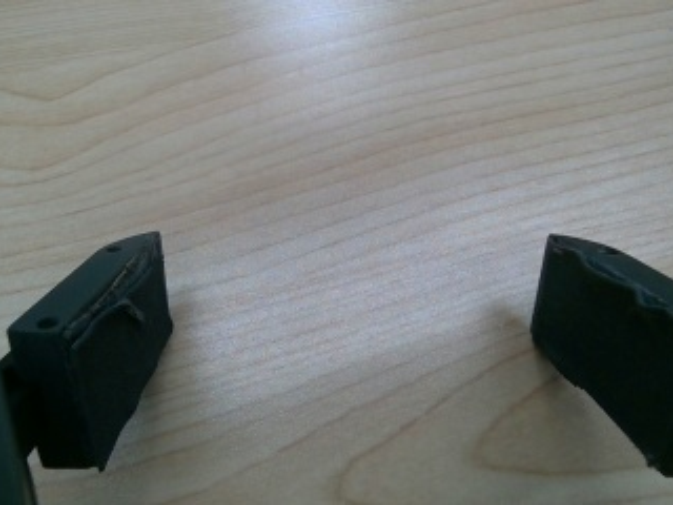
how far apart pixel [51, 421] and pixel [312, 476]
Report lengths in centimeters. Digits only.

4.9

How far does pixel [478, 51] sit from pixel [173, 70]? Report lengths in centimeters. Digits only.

9.3

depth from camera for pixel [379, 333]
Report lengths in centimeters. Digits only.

10.2

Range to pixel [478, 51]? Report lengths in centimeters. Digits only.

14.3

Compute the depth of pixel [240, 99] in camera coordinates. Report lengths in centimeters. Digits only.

13.0

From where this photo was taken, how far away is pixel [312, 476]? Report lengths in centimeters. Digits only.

8.9

